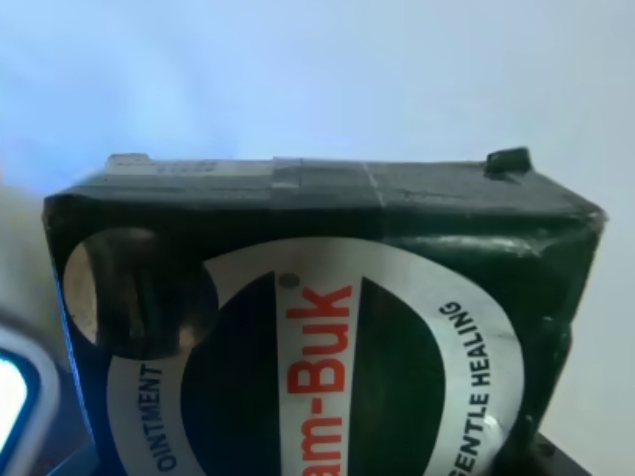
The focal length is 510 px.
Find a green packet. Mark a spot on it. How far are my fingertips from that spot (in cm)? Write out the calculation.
Where the fingertips would meet: pixel (298, 450), depth ≈ 9.5 cm
Green packet: pixel (320, 306), depth ≈ 6.3 cm
Ahead = object depth - fingertip depth = 6.3 - 9.5 = -3.2 cm
Right of the fingertips ≈ 0.3 cm
Down from the fingertips ≈ -3.0 cm
Distance = sqrt(ahead^2 + right^2 + down^2) = sqrt((-3.2)^2 + 0.3^2 + (-3.0)^2) = 4.4 cm
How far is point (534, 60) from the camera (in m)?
0.263
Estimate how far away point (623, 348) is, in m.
0.309
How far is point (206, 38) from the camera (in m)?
0.212
